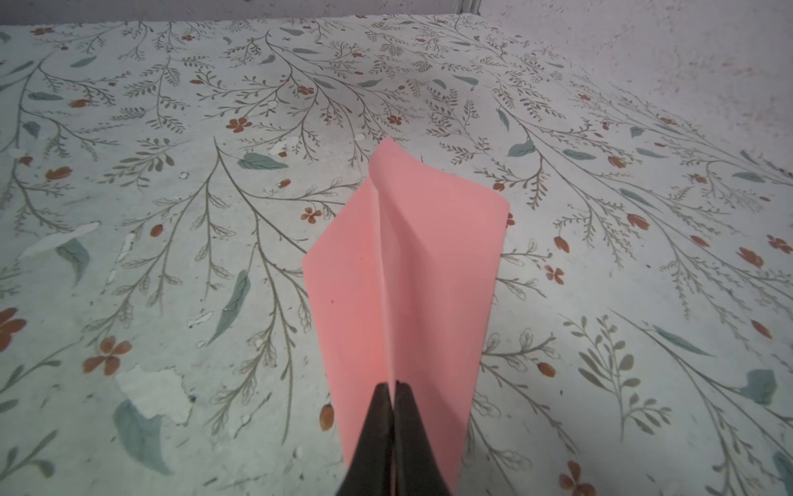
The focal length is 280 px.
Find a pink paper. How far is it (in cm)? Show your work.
Position in the image: (400, 265)
Opposite edges: (308, 292), (485, 326)
Size in pixels = √((485 − 308)² + (326 − 292)²) = 180 px
Physical size ≈ 8.9 cm
Depth = focal length × physical size / size in pixels = 280 × 8.9 / 180 = 13.8 cm
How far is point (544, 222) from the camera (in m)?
0.19
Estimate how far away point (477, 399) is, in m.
0.12
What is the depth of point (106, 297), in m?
0.12
